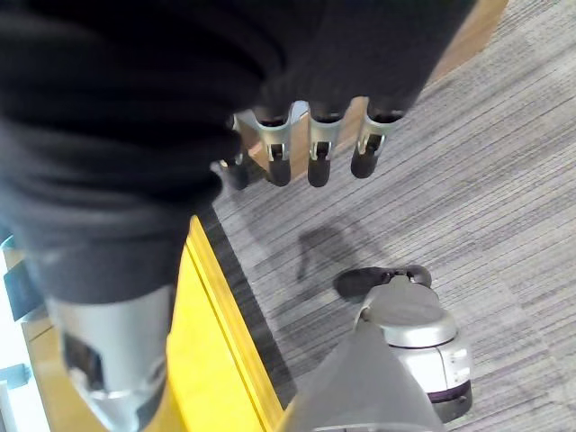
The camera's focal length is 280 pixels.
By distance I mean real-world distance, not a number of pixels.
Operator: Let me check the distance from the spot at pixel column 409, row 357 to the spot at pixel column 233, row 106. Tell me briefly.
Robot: approx 273 millimetres
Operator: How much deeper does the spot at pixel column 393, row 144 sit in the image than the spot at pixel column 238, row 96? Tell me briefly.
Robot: 542 millimetres more distance.
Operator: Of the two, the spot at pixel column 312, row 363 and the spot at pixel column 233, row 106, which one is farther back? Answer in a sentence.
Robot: That would be the spot at pixel column 312, row 363.
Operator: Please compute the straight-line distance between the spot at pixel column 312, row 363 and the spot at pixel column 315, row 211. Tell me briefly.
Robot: About 339 millimetres apart.
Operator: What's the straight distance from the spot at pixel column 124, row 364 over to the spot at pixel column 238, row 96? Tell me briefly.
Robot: About 69 millimetres apart.
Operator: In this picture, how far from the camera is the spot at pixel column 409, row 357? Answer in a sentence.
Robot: The spot at pixel column 409, row 357 sits about 258 millimetres away.
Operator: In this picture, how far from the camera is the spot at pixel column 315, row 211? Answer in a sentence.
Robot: I'd estimate 650 millimetres.
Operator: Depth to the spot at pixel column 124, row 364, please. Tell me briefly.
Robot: 70 millimetres from the camera.
